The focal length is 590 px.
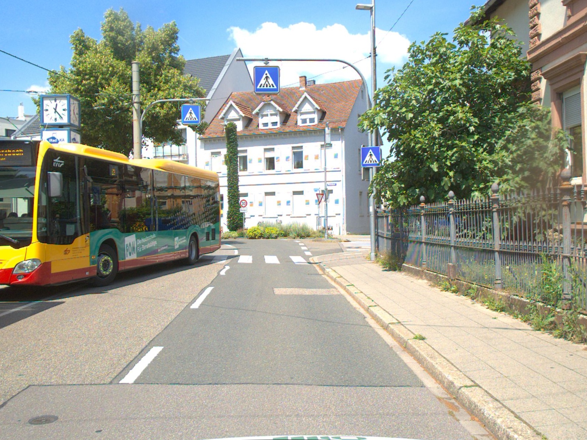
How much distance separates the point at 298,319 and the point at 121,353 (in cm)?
296

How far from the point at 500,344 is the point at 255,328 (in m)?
3.25

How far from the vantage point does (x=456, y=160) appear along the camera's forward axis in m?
13.3

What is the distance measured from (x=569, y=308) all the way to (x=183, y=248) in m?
13.4

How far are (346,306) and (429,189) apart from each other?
5.69m

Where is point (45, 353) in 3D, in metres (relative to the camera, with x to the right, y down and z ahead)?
(-2.77, 1.42, 6.60)

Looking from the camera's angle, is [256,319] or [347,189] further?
[347,189]

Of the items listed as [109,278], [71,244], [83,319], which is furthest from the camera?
[109,278]

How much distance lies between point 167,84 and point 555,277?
84.5 ft

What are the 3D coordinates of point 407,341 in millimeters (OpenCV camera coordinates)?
(1381, 1404, 7181)

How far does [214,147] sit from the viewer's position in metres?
52.6

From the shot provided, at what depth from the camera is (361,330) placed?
26.6 ft

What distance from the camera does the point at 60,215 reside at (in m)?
12.1

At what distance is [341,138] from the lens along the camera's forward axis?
48381 mm

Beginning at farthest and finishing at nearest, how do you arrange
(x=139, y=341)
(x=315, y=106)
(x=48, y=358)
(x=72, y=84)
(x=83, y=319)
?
1. (x=315, y=106)
2. (x=72, y=84)
3. (x=83, y=319)
4. (x=139, y=341)
5. (x=48, y=358)

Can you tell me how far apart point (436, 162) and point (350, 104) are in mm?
38593

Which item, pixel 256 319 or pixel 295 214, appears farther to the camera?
pixel 295 214

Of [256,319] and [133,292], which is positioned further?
[133,292]

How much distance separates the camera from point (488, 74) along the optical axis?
46.3 ft

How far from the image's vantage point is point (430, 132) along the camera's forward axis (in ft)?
43.7

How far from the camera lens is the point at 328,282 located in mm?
14207

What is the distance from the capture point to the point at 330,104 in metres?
51.8

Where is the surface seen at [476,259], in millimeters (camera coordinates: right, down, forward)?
(3035, 627, 9859)
